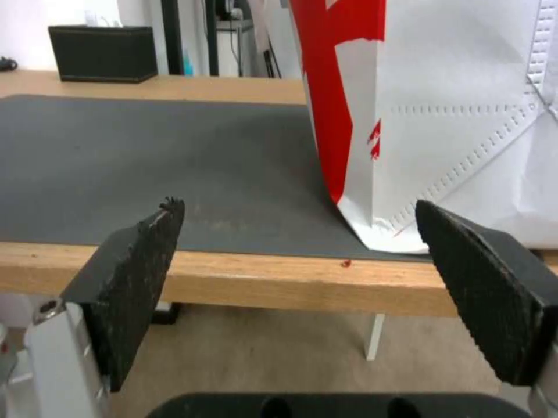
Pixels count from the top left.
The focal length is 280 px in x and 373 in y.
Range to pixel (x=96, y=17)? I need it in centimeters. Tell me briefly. Roughly 72.7 centimetres.
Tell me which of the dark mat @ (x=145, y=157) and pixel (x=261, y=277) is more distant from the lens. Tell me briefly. The dark mat @ (x=145, y=157) is the more distant one.
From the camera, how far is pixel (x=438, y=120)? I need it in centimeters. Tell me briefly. It's about 21.7 centimetres away.
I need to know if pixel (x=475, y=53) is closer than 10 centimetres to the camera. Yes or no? No
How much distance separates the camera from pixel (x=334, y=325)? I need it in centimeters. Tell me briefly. I'd say 116.7 centimetres.
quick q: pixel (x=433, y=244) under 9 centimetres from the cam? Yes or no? No
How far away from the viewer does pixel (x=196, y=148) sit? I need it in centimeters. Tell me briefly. It's about 40.8 centimetres away.
